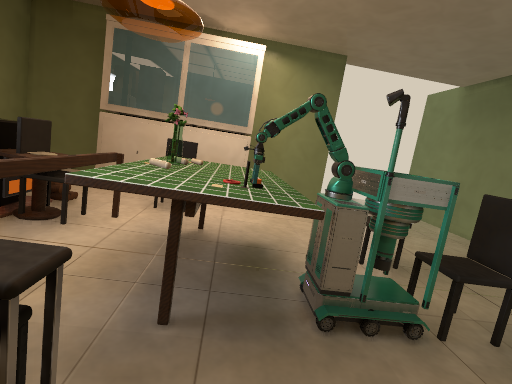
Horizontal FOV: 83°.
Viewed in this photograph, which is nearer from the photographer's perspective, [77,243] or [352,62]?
[77,243]

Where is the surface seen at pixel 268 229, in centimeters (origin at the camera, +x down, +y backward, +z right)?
(48.9, -379.9, 16.3)

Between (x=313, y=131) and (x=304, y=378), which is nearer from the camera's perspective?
(x=304, y=378)

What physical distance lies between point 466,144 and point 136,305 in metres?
6.39

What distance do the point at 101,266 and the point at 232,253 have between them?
1.11 m

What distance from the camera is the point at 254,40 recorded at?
5092 millimetres

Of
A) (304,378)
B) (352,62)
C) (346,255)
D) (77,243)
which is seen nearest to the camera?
(304,378)

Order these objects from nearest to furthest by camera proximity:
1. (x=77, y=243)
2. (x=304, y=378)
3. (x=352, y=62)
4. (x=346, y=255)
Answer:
(x=304, y=378), (x=346, y=255), (x=77, y=243), (x=352, y=62)

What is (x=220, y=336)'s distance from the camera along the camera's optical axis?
1.55 m

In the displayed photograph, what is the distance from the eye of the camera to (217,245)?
2909mm

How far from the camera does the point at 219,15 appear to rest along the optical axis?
4449 millimetres

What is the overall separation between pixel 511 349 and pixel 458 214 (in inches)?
171.27

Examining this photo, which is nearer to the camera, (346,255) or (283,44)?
(346,255)

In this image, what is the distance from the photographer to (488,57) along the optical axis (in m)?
4.38

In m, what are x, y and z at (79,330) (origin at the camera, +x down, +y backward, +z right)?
(0.680, -1.429, -0.866)

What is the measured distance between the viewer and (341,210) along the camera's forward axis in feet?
5.48

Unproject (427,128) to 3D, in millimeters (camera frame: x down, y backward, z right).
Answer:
(-1497, -6860, 4042)

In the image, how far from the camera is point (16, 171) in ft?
5.65

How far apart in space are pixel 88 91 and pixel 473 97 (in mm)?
7132

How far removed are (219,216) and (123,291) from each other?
2267 mm

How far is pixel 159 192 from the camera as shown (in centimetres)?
132.9

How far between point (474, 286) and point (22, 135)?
4.57 metres

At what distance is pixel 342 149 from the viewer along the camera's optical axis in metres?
1.83
